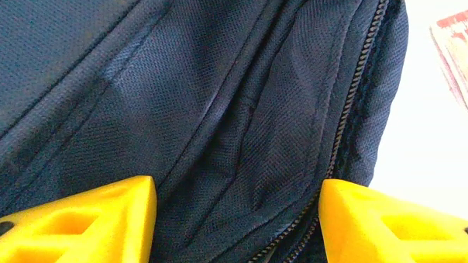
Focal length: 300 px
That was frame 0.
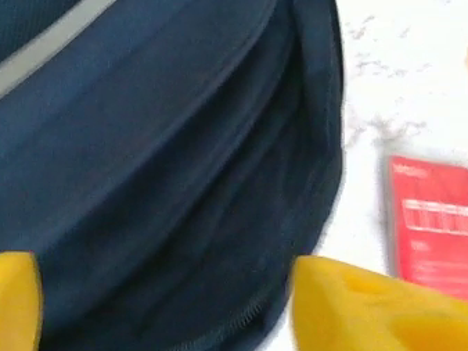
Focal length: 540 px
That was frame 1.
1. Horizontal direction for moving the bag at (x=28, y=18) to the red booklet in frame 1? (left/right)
right
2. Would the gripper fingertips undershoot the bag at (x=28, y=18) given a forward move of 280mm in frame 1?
no
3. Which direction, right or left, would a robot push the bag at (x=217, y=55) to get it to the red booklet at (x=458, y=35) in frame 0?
right
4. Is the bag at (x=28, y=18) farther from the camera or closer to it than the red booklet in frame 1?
closer
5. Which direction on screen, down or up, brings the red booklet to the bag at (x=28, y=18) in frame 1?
up
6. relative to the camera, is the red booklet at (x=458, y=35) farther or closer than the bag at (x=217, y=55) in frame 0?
farther
